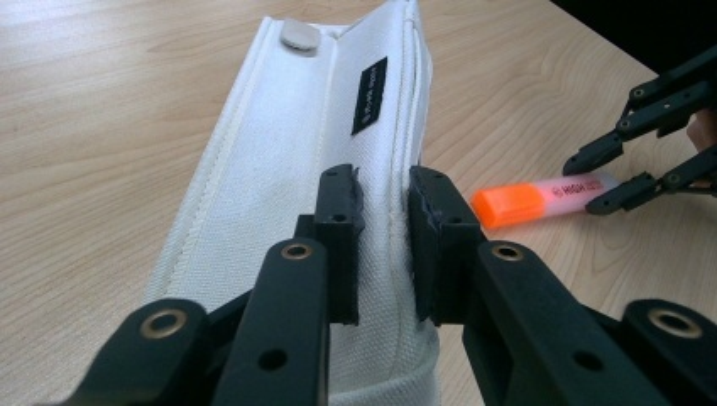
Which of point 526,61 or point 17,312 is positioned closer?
point 17,312

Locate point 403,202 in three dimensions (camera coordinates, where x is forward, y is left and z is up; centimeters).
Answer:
(11.6, -1.4, 0.0)

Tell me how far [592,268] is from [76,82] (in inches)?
12.70

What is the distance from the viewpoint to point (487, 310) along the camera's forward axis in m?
0.073

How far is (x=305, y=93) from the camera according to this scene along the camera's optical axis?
0.730 feet

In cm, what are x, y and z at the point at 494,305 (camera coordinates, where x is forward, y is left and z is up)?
(6.7, -2.5, -1.9)

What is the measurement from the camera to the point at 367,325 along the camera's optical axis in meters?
0.097

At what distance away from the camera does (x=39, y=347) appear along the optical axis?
0.132 metres

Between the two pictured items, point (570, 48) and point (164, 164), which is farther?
point (570, 48)

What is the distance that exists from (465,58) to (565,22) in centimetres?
21.9

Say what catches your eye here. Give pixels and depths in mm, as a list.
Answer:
- case [279,144]: 202 mm
- highlighter [540,197]: 230 mm

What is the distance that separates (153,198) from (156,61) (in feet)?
0.330

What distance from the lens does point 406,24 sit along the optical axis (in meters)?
0.175

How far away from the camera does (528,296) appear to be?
63mm

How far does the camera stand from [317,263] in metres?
0.073

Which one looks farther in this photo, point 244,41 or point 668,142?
point 668,142

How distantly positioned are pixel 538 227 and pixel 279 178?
167 mm

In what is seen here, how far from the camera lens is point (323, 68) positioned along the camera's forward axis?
234 millimetres
